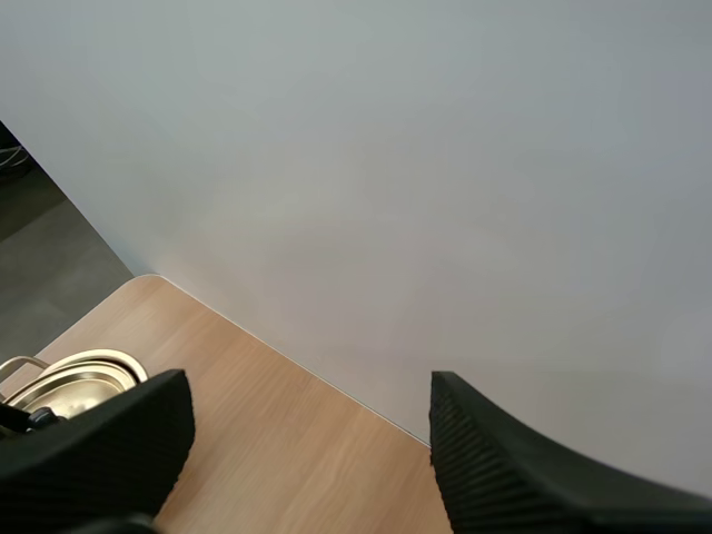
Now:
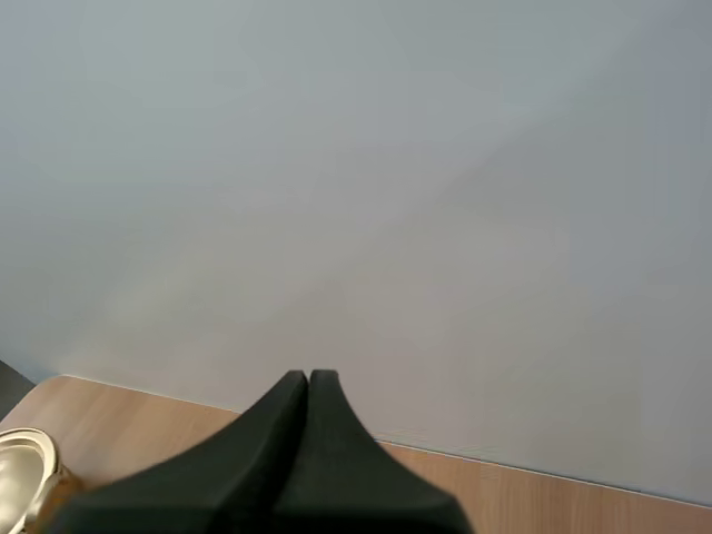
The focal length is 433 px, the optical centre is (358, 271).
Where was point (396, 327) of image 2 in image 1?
[621, 439]
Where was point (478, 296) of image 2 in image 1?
out of view
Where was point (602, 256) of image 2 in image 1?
out of view
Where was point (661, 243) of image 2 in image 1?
out of view
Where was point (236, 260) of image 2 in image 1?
[445, 297]
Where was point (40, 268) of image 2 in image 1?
[177, 195]
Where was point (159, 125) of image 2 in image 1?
[447, 127]
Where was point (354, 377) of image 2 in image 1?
hidden
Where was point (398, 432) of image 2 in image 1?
hidden
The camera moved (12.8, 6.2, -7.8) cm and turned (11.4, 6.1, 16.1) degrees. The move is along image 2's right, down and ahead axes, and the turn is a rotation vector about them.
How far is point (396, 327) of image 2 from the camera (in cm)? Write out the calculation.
In image 1: (621, 439)
Lens distortion: small
With the camera's turn undone = (621, 439) rotated by (-11.4, -6.1, -16.1) degrees = (628, 453)
Shift in x = 628 - 396 = 232 px
Pixels from centre = 628 - 358 = 270 px
Depth = (focal length * move right - pixels from centre * move ahead) / shift = (433 * 12.8 - 270 * (-7.8)) / 232 = (5542.4 - (-2106)) / 232 = 7648.4 / 232 = 33.0 cm
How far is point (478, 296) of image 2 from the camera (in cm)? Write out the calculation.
In image 1: out of view, so can't triangulate
Estimated depth: about 27.4 cm
